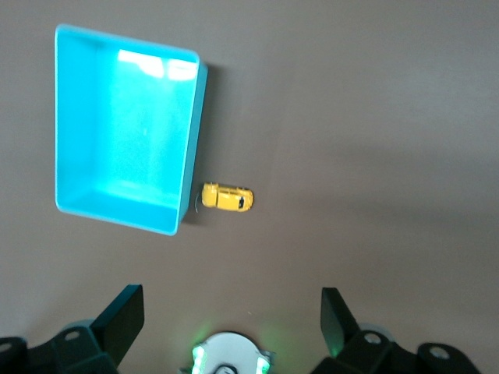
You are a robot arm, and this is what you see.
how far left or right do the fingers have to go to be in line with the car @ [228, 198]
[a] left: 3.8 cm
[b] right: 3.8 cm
[a] left: 3.8 cm
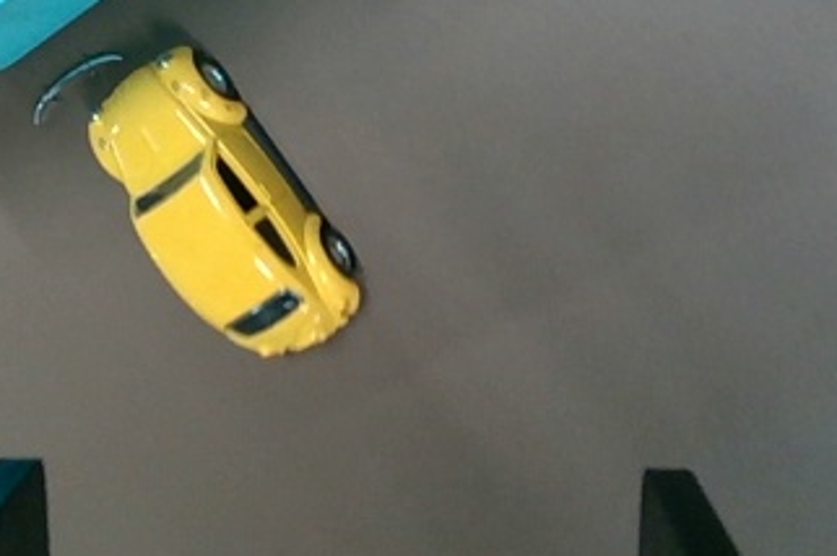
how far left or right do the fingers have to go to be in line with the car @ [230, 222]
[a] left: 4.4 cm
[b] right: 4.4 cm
[a] left: 4.4 cm
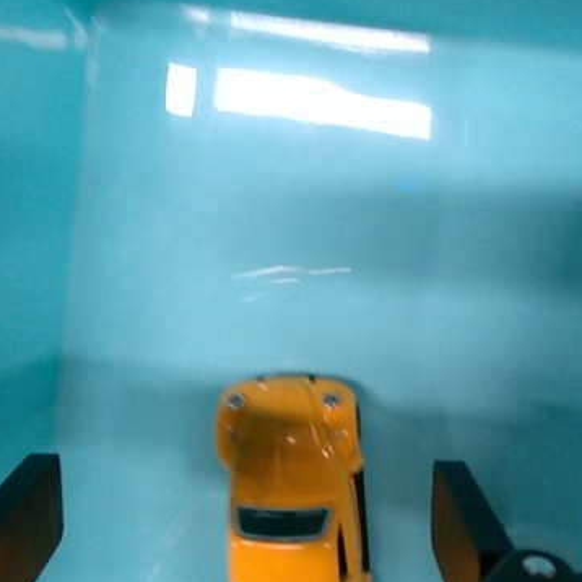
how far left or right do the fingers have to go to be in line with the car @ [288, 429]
right: 1.0 cm
